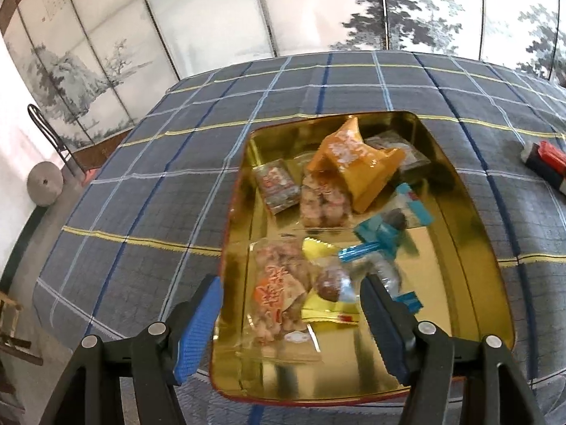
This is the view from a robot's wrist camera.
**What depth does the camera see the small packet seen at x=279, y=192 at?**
The camera is 8.6 inches from the small packet seen at x=279, y=192.

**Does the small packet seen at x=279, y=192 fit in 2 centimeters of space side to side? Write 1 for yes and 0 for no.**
0

